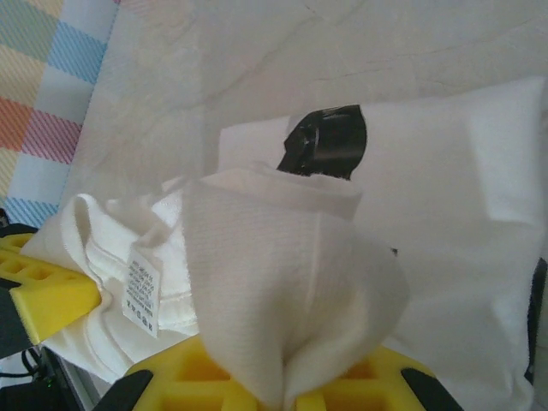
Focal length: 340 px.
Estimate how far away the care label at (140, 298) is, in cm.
13.5
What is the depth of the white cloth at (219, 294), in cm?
6.2
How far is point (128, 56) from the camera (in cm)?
54.7
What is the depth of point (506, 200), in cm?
16.0
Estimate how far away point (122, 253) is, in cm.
16.4
